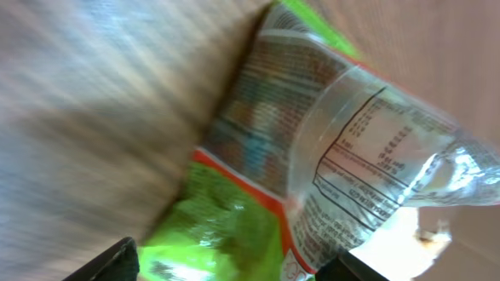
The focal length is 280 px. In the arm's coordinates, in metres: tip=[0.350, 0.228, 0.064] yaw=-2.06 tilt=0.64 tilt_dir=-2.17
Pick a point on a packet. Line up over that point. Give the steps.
Packet: at (326, 145)
Spot straight below the gripper: (146, 168)
Gap right in the picture ~ 0.039 m
Gap up in the picture ~ 0.032 m
Picture right, in the arm's axes = (cos(yaw), sin(yaw)) = (cos(-2.06), sin(-2.06)) = (-0.470, -0.883)
Picture up, in the arm's axes = (-sin(yaw), cos(yaw)) = (0.883, -0.470)
Move = gap right * picture right + gap up * picture up = 0.039 * (-0.470, -0.883) + 0.032 * (0.883, -0.470) = (0.010, -0.049) m
New position = tip + move = (0.350, 0.228) + (0.010, -0.049) = (0.360, 0.179) m
Distance to move = sqrt(0.010**2 + (-0.049)**2) = 0.050 m
Lined up before the move (within 0.02 m)? 0.050 >= 0.02, so no
